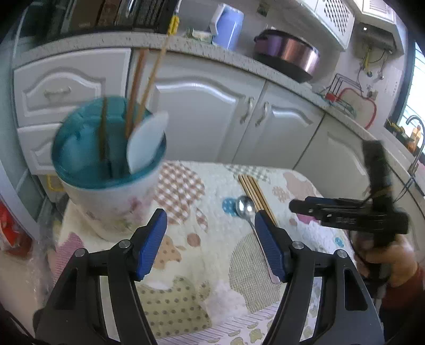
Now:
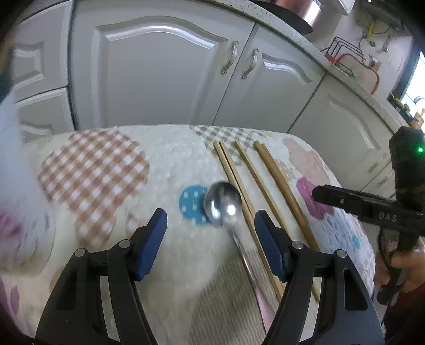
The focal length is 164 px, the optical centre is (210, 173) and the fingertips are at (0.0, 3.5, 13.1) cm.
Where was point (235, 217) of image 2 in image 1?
[251, 213]
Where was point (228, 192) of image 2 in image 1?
[247, 200]
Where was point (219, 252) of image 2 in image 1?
[243, 230]
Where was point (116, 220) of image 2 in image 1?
[190, 211]
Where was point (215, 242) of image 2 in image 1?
[241, 225]
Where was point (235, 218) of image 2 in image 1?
[251, 213]
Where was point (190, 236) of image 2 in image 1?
[229, 221]
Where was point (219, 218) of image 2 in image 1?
[243, 213]
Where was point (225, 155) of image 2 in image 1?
[245, 182]
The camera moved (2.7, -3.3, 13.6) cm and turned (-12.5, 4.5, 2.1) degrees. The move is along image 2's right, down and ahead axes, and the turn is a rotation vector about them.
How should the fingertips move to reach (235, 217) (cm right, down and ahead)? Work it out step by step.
Match in image 1: (251, 213)
Lens distortion: small
With the camera's turn undone = (251, 213) rotated by (12.5, -4.5, -2.1) degrees = (237, 175)
Parallax in y = 175 - 217 = -42 px
Pixels from centre = 175 - 173 = 2 px
Depth = (focal length * move down - pixels from centre * move ahead) / parallax = (164 * (-3.3) - 2 * 13.6) / (-42) = (-541.2 - 27.2) / (-42) = -568.4 / (-42) = 13.5 cm
Right of the camera ≈ 2.2 cm
Down from the camera ≈ 3.8 cm
Offset = (right, down, depth) - fingertips = (2.2, 3.8, 13.5) - (0.0, 3.5, 13.1) = (2.2, 0.3, 0.4) cm
Would the fingertips close on that exact spot? maybe
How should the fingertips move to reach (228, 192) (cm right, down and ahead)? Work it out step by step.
Match in image 1: (247, 200)
Lens distortion: small
With the camera's turn undone = (247, 200) rotated by (12.5, -4.5, -2.1) degrees = (234, 163)
Parallax in y = 163 - 192 = -29 px
Pixels from centre = 163 - 173 = -10 px
Depth = (focal length * move down - pixels from centre * move ahead) / parallax = (164 * (-3.3) - (-10) * 13.6) / (-29) = (-541.2 - (-136)) / (-29) = -405.2 / (-29) = 14.0 cm
Right of the camera = (x - centre x) * depth / focal length = (228 - 210) * 14.0 / 164 = 1.5 cm
Down from the camera = (y - centre y) * depth / focal length = (192 - 173) * 14.0 / 164 = 1.6 cm
Offset = (right, down, depth) - fingertips = (1.5, 1.6, 14.0) - (0.0, 3.5, 13.1) = (1.5, -1.9, 0.9) cm
Would the fingertips close on that exact spot? maybe
